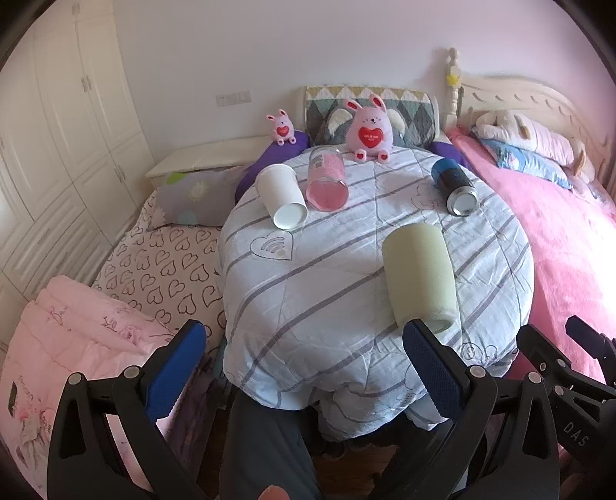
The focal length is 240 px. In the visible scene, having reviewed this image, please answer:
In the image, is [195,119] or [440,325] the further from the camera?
[195,119]

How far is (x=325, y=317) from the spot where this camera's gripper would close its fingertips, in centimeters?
12.9

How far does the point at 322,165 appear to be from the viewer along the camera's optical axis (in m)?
0.364

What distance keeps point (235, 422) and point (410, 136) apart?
4.057 ft

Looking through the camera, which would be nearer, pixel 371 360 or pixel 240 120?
pixel 371 360

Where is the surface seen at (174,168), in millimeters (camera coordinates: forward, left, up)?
(1300, 824, 548)

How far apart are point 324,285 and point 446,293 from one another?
14.0 cm

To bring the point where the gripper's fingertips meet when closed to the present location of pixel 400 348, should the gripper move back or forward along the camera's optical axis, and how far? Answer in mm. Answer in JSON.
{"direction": "forward", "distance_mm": 86}

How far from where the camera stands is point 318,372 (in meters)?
0.246

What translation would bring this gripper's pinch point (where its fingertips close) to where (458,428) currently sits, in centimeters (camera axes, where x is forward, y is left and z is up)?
(-9.0, -4.2, -1.3)

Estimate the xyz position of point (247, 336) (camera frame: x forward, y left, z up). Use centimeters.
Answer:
(28.7, 7.1, -10.8)

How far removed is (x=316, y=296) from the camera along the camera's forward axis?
271 mm

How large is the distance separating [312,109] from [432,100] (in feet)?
2.120

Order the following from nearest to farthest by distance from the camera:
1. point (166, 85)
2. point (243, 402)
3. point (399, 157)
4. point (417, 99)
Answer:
1. point (243, 402)
2. point (399, 157)
3. point (417, 99)
4. point (166, 85)

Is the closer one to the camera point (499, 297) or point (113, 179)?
point (499, 297)

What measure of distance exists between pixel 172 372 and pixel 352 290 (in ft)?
0.744

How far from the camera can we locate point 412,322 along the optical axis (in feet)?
0.331

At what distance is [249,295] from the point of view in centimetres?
28.9

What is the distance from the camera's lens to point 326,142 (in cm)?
102.1

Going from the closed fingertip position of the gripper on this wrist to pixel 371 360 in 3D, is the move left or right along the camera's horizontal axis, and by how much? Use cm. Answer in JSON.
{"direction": "right", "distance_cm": 7.0}

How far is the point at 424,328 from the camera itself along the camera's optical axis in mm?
94

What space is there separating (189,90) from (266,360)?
1724mm

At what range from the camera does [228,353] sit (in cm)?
33.7

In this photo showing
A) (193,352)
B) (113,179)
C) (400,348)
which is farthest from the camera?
(113,179)

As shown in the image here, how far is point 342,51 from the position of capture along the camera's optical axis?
91.3 cm

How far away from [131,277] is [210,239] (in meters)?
0.458

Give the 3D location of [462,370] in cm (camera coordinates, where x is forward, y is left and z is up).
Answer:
(6.4, -5.7, -4.2)
